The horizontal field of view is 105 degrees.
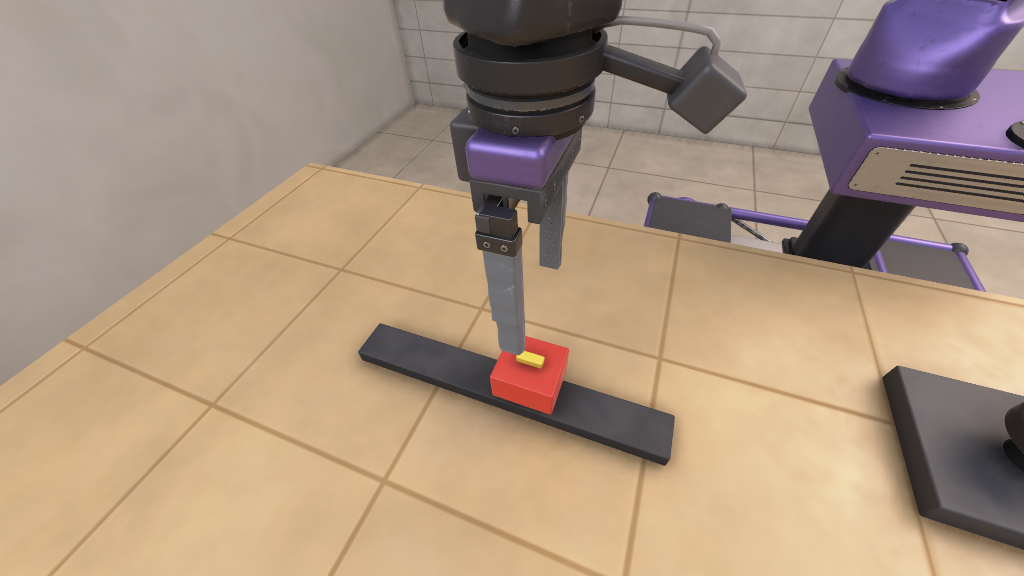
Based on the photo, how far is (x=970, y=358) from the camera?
42.8 centimetres

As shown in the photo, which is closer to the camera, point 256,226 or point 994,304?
point 994,304

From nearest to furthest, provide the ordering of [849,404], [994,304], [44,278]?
[849,404], [994,304], [44,278]

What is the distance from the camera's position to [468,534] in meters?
0.334

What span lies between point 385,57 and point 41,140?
5.498 feet

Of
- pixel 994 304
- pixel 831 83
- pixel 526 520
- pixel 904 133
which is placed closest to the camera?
pixel 526 520

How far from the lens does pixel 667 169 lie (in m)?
2.040

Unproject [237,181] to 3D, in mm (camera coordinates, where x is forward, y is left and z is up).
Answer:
(1718, 1198, 465)

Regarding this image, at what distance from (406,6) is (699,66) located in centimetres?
275.0

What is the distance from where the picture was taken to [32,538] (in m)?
0.345

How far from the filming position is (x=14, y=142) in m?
1.103

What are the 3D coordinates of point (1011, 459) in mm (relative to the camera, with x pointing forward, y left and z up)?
(332, -422, -145)

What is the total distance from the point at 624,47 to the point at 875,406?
2.168m

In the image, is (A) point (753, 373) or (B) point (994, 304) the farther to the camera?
(B) point (994, 304)

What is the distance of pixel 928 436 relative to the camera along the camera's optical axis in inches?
13.75

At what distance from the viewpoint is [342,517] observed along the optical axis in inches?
13.64

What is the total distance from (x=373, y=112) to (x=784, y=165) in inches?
91.13

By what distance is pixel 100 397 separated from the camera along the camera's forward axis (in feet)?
1.438

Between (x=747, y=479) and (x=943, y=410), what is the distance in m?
0.197

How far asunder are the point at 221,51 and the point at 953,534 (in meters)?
2.229

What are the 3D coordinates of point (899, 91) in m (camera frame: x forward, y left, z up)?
(0.492, -0.484, 0.246)

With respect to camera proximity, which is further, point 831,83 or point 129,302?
point 831,83

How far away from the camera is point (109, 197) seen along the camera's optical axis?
132.5cm
